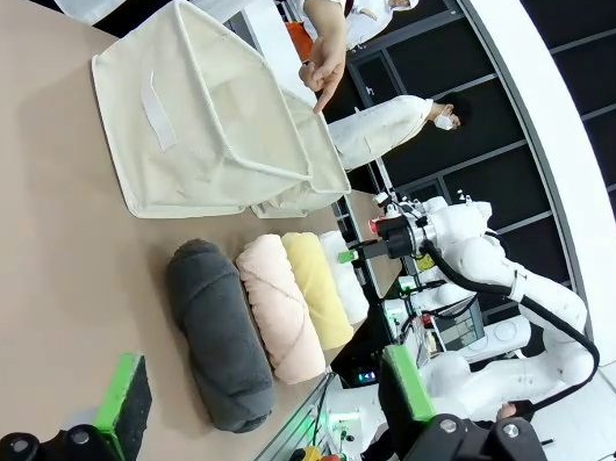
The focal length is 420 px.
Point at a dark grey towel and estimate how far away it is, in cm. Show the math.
Pixel: (231, 371)
Endpoints: (188, 243), (251, 429)
Size in pixels = sqrt((251 - 188)^2 + (429 - 243)^2) = 196 px
Actual size: about 21.2 cm
Depth = focal length * actual size / size in pixels = 420 * 21.2 / 196 = 45.4 cm
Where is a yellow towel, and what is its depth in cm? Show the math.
Pixel: (314, 278)
Endpoints: (297, 233), (339, 345)
Size in pixels = sqrt((339 - 297)^2 + (345 - 233)^2) = 120 px
Actual size: about 21.3 cm
Depth = focal length * actual size / size in pixels = 420 * 21.3 / 120 = 74.5 cm
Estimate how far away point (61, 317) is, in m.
0.321
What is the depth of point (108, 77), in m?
0.452
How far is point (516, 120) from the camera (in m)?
3.897
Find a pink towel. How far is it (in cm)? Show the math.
Pixel: (276, 297)
Endpoints: (255, 239), (304, 380)
Size in pixels = sqrt((304 - 255)^2 + (380 - 239)^2) = 149 px
Actual size: about 21.1 cm
Depth = focal length * actual size / size in pixels = 420 * 21.1 / 149 = 59.5 cm
